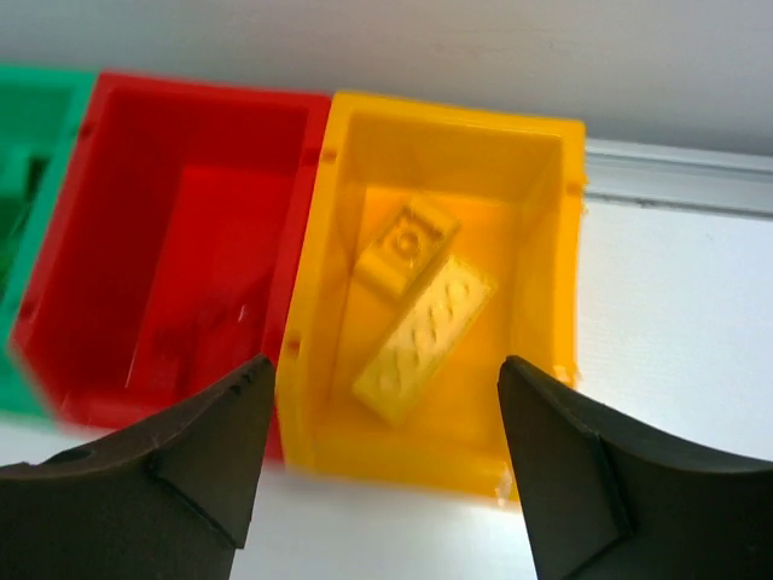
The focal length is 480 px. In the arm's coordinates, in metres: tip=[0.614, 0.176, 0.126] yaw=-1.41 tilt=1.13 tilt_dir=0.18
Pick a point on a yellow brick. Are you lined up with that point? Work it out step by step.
Yellow brick: pixel (390, 386)
Going straight down, the gripper lands at: (400, 395)
Error right in the image ≈ -0.005 m
Error up in the image ≈ 0.005 m
Image right, in the arm's axes = (cos(yaw), sin(yaw)) = (cos(-1.41), sin(-1.41)) = (0.160, -0.987)
Image up, in the arm's axes = (-sin(yaw), cos(yaw)) = (0.987, 0.160)
Move = error right × image right + error up × image up = -0.005 × (0.160, -0.987) + 0.005 × (0.987, 0.160) = (0.004, 0.006) m
New position = tip + move = (0.614, 0.176) + (0.004, 0.006) = (0.618, 0.182) m
Distance to move = √(0.004² + 0.006²) = 0.007 m
Lined up (within 0.02 m)? 0.007 < 0.02, so yes
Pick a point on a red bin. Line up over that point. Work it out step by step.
Red bin: pixel (162, 283)
Going straight down, the gripper lands at: (400, 395)
Error right in the image ≈ -0.144 m
Error up in the image ≈ 0.070 m
Image right, in the arm's axes = (cos(yaw), sin(yaw)) = (cos(-1.41), sin(-1.41)) = (0.160, -0.987)
Image up, in the arm's axes = (-sin(yaw), cos(yaw)) = (0.987, 0.160)
Move = error right × image right + error up × image up = -0.144 × (0.160, -0.987) + 0.070 × (0.987, 0.160) = (0.046, 0.153) m
New position = tip + move = (0.614, 0.176) + (0.046, 0.153) = (0.660, 0.329) m
Distance to move = √(0.046² + 0.153²) = 0.160 m
Already lined up (within 0.02 m)? 0.160 ≥ 0.02, so no
